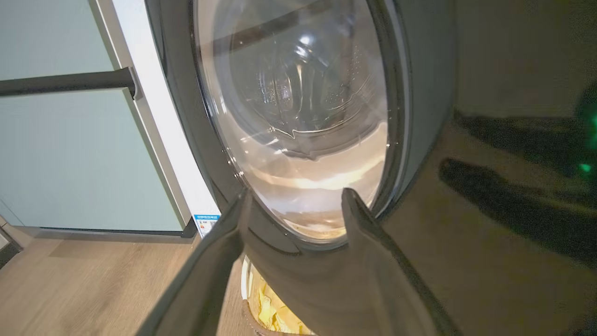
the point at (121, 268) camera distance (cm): 63
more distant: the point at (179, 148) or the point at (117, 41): point at (179, 148)
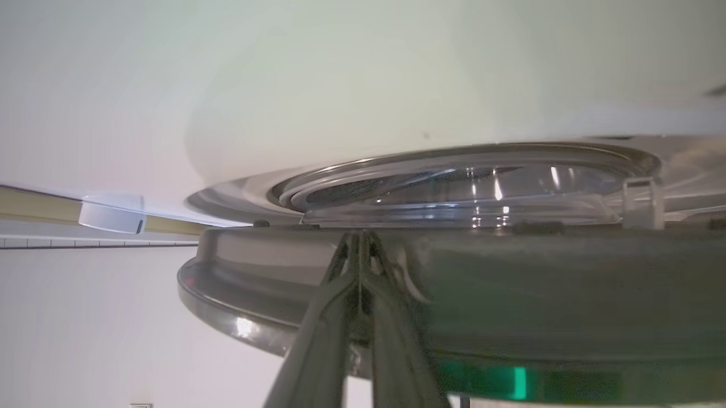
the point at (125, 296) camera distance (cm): 99
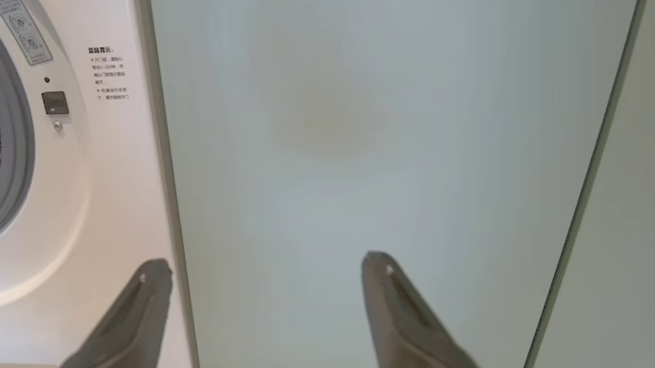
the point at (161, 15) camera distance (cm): 38
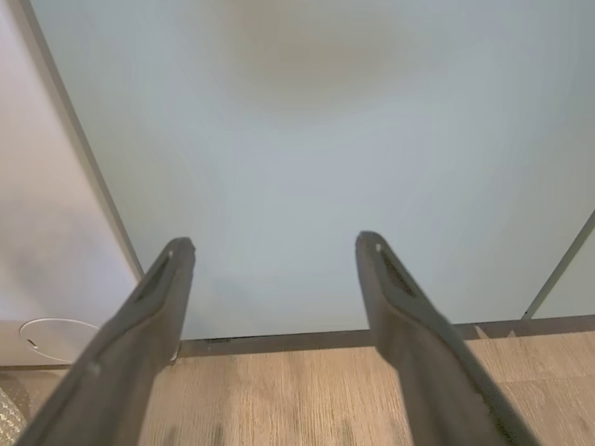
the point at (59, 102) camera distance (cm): 24
